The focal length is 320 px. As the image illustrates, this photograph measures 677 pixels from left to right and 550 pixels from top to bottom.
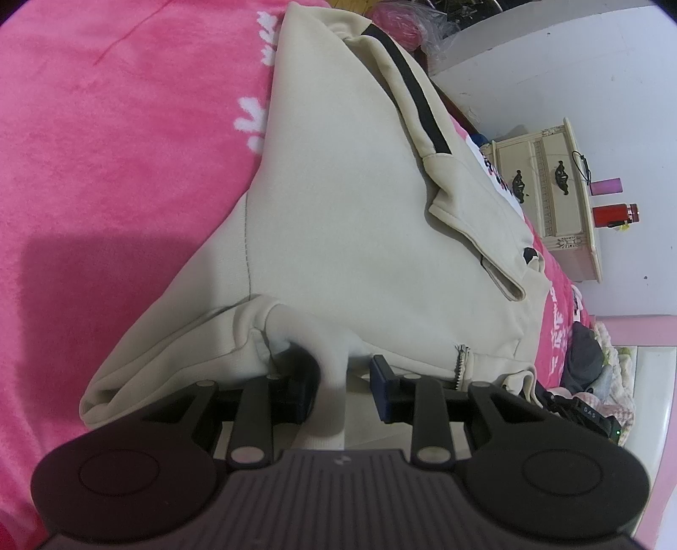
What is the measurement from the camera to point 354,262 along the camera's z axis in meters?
0.181

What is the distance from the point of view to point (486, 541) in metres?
0.035

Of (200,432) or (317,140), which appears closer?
(200,432)

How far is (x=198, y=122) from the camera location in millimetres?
133

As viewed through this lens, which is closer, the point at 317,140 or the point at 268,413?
the point at 268,413

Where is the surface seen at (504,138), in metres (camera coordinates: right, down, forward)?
(0.819, -0.750, 1.293)

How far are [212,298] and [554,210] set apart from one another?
1.183 metres

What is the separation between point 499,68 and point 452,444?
56.16 inches

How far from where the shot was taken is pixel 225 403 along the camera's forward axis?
3.49 inches

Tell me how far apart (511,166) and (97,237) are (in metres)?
1.372

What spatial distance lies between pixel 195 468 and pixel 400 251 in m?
0.182

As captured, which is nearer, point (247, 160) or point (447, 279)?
point (247, 160)

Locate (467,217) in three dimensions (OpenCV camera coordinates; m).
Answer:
(0.105, -0.060, 0.244)

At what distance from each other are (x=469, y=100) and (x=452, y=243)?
131.2 cm

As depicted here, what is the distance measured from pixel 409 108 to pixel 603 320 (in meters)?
1.281

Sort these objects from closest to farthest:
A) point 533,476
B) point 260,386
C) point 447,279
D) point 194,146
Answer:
point 533,476 → point 260,386 → point 194,146 → point 447,279

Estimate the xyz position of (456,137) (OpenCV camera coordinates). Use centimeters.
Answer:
(10.1, -13.3, 24.1)

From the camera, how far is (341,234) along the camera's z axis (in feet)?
0.576

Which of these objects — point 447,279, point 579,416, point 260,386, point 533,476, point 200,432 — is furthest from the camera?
point 579,416

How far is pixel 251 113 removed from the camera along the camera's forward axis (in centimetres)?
15.1

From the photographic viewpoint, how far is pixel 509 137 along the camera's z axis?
1272mm

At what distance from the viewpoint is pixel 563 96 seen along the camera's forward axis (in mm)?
912

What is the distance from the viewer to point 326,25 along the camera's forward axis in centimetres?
17.7
